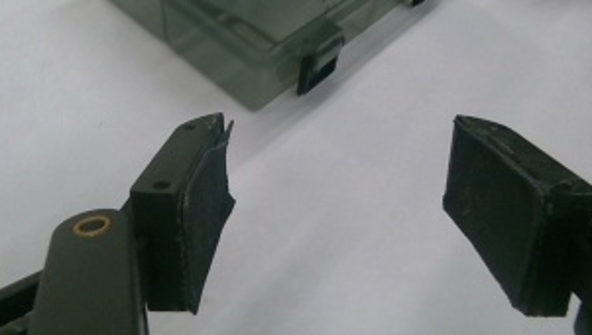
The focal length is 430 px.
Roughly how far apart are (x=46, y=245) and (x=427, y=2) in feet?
0.851

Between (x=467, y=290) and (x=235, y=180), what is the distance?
0.104 m

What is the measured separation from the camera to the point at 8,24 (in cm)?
21.2

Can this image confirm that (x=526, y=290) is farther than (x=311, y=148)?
No

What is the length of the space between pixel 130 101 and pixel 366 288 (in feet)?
0.437

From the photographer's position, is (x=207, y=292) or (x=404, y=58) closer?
(x=207, y=292)

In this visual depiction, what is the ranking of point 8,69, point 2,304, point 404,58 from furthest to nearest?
point 404,58 > point 8,69 > point 2,304

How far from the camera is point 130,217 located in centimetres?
7.4

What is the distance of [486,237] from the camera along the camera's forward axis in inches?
3.51

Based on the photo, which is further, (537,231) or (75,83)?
(75,83)

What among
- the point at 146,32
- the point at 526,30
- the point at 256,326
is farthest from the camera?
the point at 526,30

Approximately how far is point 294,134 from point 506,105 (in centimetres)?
12.5

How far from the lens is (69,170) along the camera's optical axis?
17.4 cm

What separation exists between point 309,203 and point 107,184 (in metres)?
0.083

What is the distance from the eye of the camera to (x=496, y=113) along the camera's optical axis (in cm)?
23.2

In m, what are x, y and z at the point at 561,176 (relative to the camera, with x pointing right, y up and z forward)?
(0.046, -0.001, 0.074)

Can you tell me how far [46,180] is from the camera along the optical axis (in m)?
0.169

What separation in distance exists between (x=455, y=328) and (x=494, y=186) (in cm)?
9.9

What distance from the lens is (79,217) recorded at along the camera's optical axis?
0.073 m

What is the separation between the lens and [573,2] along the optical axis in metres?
0.311

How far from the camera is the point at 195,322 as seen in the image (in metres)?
0.150

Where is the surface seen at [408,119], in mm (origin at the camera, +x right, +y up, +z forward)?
(58, 25, 219)

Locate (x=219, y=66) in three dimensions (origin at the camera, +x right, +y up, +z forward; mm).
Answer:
(-36, 48, 198)
